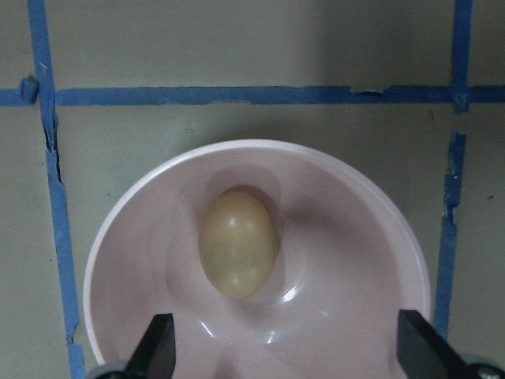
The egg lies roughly 46 millimetres from the fingertips.
